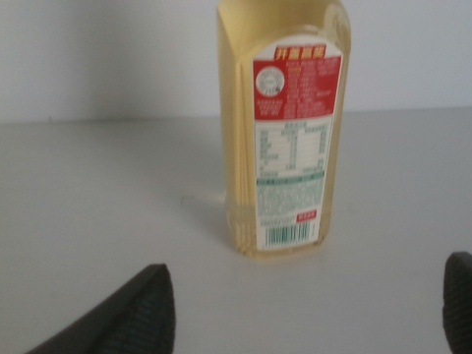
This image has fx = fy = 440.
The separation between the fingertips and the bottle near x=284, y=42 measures 11.9 cm.
